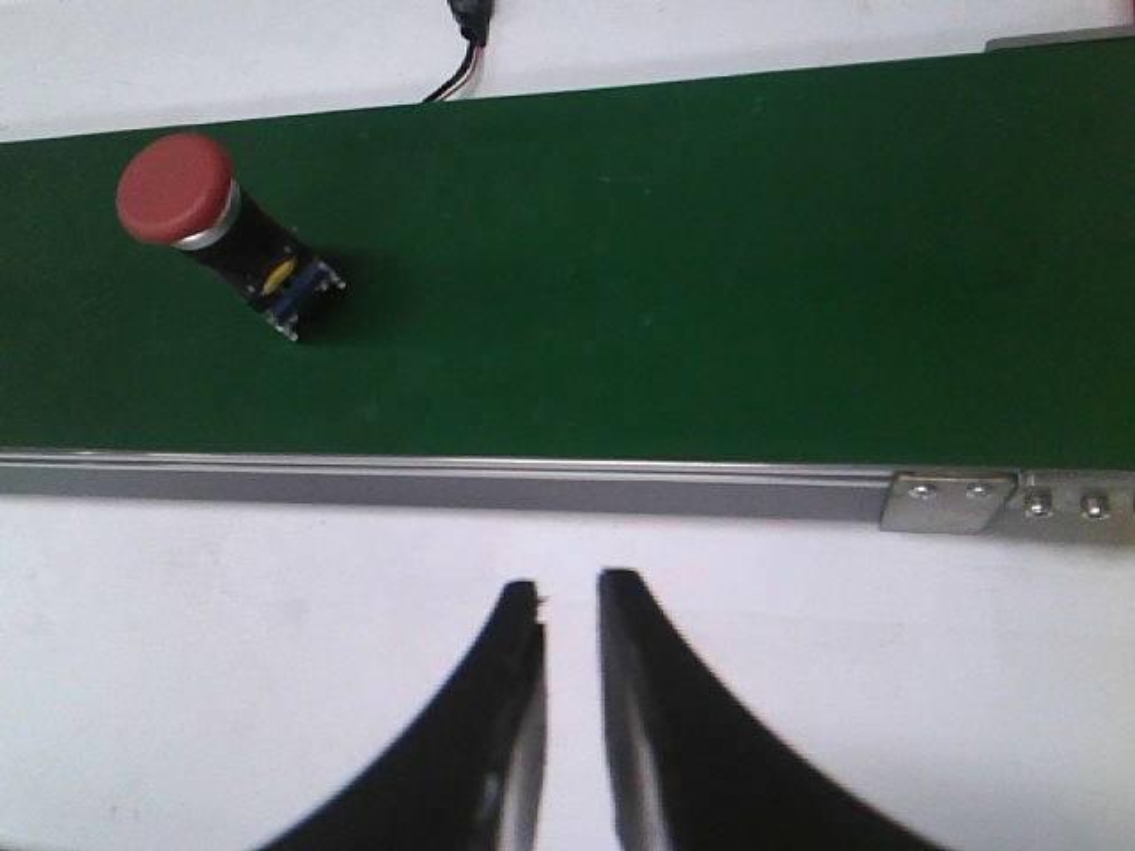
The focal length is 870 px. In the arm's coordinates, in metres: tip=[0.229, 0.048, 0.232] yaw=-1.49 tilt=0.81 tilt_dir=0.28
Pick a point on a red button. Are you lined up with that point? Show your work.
Red button: pixel (174, 185)
Spot straight below the gripper: (695, 732)
Offset right in the image ≈ -0.129 m
Offset up in the image ≈ 0.147 m
Image right, in the arm's axes = (cos(yaw), sin(yaw)) = (cos(-1.49), sin(-1.49)) = (0.081, -0.997)
Image up, in the arm's axes = (-sin(yaw), cos(yaw)) = (0.997, 0.081)
Move = offset right × image right + offset up × image up = -0.129 × (0.081, -0.997) + 0.147 × (0.997, 0.081) = (0.136, 0.141) m
Goal = tip + move = (0.229, 0.048) + (0.136, 0.141) = (0.365, 0.189) m
Distance to move = √(0.136² + 0.141²) = 0.196 m
Lined up (within 0.02 m)? 0.196 ≥ 0.02, so no
